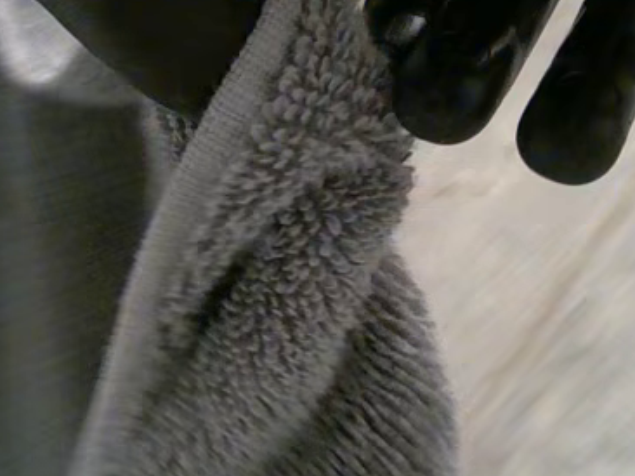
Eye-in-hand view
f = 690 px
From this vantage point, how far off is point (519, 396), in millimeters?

585

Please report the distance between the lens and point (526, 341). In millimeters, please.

604

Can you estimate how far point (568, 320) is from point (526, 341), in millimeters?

41

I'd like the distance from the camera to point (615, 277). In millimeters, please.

601

